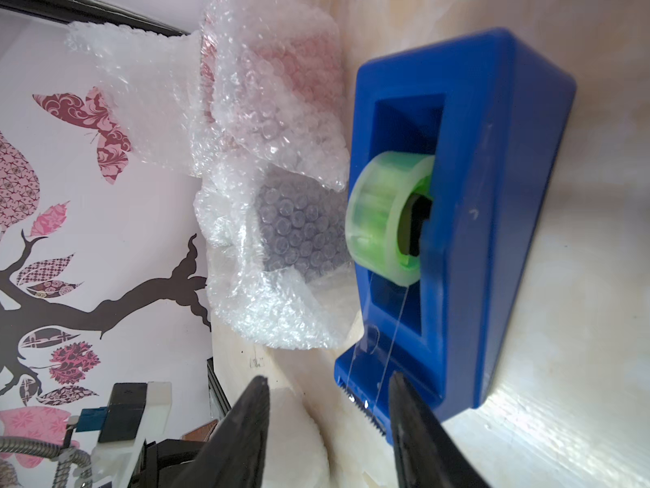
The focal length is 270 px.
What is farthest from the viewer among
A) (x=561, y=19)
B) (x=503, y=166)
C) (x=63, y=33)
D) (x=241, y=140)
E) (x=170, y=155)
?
(x=63, y=33)

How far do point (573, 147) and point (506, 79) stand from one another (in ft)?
0.201

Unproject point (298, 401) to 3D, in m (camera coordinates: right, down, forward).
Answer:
(-0.031, 0.172, 0.325)

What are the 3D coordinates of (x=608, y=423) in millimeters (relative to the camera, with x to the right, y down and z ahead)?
(114, 67, 110)

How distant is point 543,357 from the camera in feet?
0.412

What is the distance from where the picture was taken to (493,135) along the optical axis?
0.261ft

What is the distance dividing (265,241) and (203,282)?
653 millimetres

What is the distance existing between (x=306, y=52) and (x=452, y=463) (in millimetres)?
203

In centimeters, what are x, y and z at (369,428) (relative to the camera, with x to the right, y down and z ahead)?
(3.8, 14.3, 23.1)

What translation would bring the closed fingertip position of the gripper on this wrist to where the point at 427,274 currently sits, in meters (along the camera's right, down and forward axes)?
(0.035, -0.038, 0.001)

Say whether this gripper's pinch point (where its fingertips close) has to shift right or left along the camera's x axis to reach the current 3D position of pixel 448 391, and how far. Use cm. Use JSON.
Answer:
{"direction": "right", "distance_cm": 5.1}

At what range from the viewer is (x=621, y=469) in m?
0.108

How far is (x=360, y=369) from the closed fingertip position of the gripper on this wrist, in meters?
0.045

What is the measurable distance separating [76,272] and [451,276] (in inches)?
29.22

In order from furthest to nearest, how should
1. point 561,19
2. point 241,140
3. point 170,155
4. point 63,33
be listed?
point 63,33 > point 170,155 > point 241,140 > point 561,19

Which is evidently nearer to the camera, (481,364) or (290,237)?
(481,364)

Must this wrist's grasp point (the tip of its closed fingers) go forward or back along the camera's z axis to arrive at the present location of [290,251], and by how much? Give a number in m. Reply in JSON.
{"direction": "forward", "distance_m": 0.067}

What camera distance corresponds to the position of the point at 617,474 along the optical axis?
109 mm

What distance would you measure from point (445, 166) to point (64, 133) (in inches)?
28.39

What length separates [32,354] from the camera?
0.561m

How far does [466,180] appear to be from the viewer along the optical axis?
0.271 feet

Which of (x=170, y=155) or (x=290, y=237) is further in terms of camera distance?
(x=170, y=155)

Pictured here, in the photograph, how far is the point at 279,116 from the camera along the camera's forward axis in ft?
0.513

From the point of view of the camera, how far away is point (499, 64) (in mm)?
73

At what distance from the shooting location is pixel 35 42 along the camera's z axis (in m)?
0.485

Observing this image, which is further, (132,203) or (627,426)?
(132,203)

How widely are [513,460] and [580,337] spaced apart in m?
0.073
